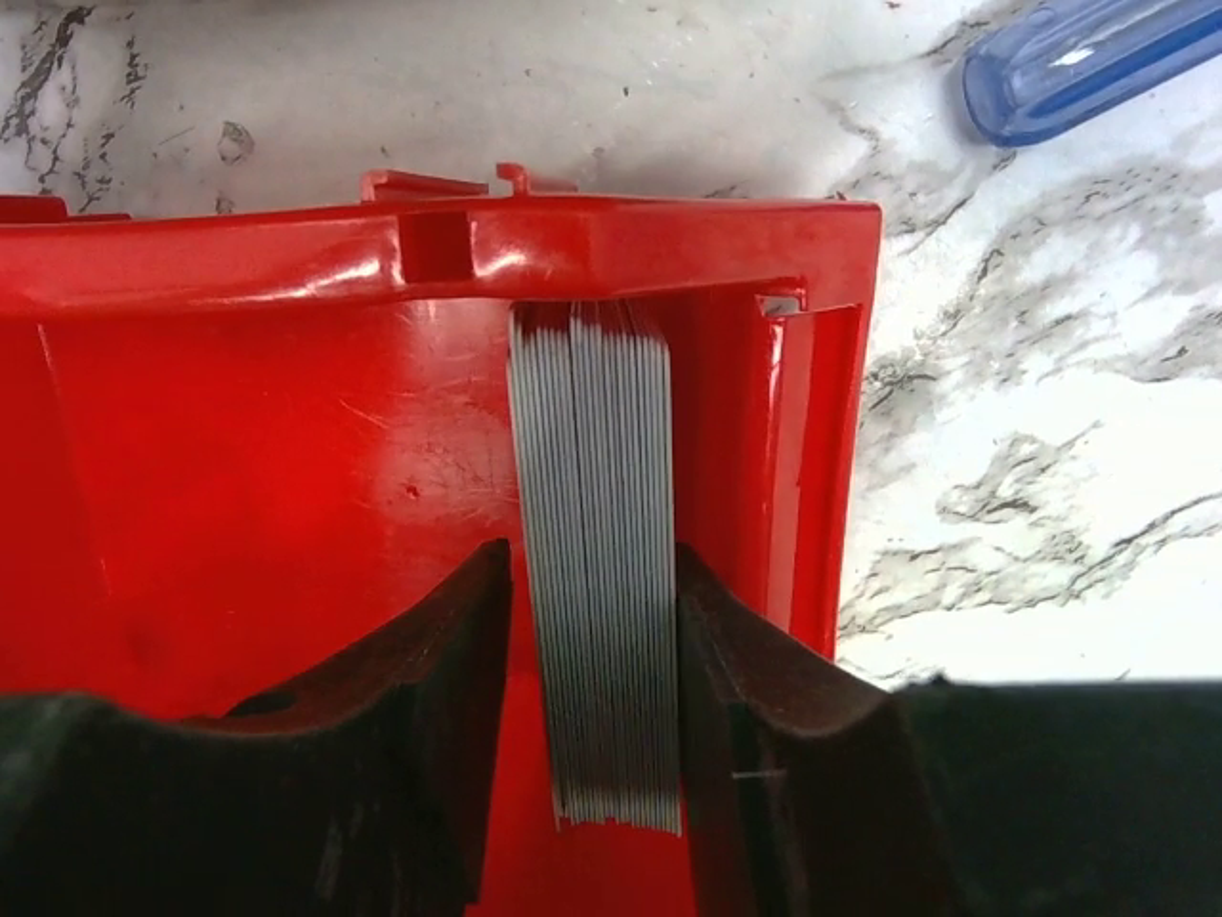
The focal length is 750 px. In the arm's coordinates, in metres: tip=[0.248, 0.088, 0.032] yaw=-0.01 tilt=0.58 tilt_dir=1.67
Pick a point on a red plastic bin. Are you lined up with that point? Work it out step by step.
Red plastic bin: at (256, 449)
Spot straight below the gripper: (587, 562)
Error right in the picture ≈ -0.076 m
Error up in the picture ≈ 0.018 m
Picture right, in the arm's axes = (cos(yaw), sin(yaw)) = (cos(-0.01), sin(-0.01)) = (1.000, -0.010)
Picture up, in the arm's axes = (-sin(yaw), cos(yaw)) = (0.010, 1.000)
Move = error right × picture right + error up × picture up = -0.076 × (1.000, -0.010) + 0.018 × (0.010, 1.000) = (-0.076, 0.019) m
Goal = tip + move = (0.248, 0.088) + (-0.076, 0.019) = (0.172, 0.107) m
Distance to move = √((-0.076)² + 0.019²) = 0.078 m
Lined up (within 0.02 m)? 0.078 ≥ 0.02, so no
